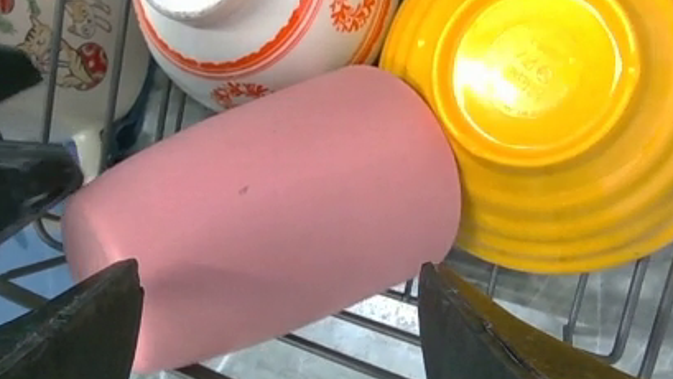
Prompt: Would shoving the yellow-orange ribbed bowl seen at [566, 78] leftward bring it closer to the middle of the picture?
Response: yes

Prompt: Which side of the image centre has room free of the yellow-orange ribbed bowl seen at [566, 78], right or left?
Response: left

